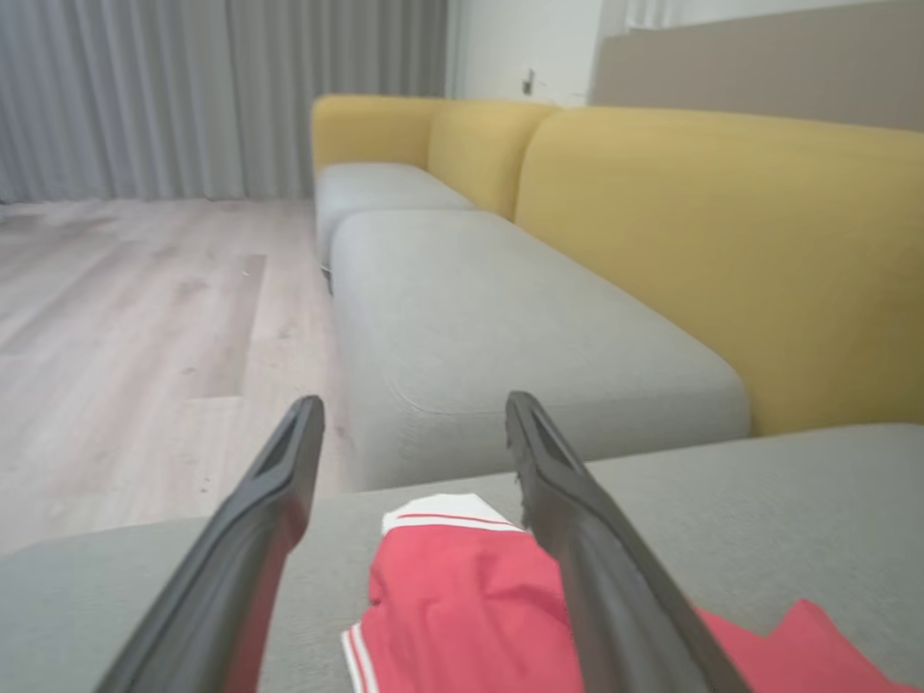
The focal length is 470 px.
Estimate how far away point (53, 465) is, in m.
0.95
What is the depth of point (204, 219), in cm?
281.8
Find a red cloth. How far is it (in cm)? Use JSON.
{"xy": [462, 631], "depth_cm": 25.9}
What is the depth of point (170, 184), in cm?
329.8
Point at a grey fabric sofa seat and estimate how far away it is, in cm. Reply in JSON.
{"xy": [838, 516], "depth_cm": 39.2}
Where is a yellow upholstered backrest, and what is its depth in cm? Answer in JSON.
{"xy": [821, 239], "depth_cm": 62.5}
